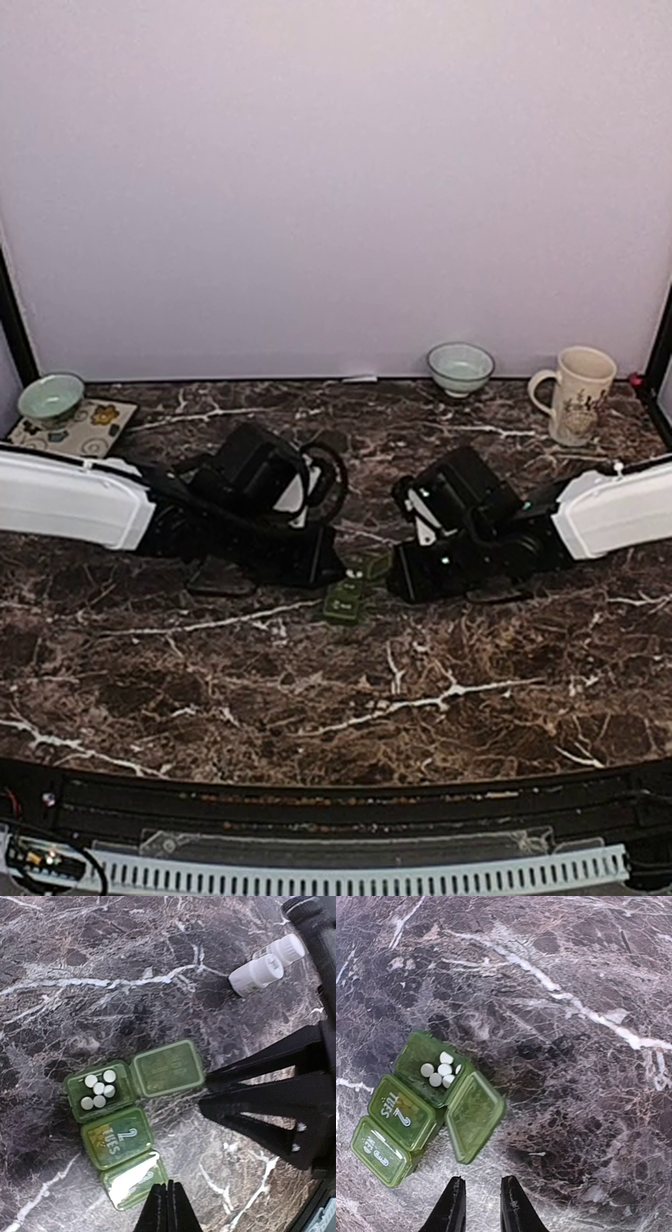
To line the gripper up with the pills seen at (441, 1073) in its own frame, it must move 2.5 centimeters up.
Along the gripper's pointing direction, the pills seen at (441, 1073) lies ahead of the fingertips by 5.7 centimeters.
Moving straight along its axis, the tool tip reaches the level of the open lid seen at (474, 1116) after 1.1 centimeters.
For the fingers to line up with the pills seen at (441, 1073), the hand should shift 2.4 centimeters to the left.
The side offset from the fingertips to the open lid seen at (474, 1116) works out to 0.3 centimeters to the left.
